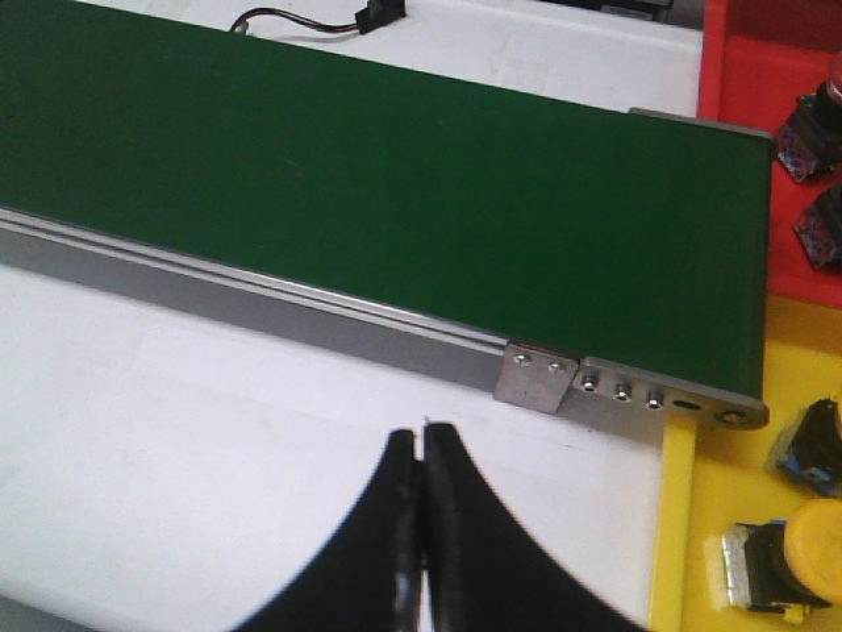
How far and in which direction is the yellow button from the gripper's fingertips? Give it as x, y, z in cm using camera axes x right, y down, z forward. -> (14.5, 5.3, 12.7)
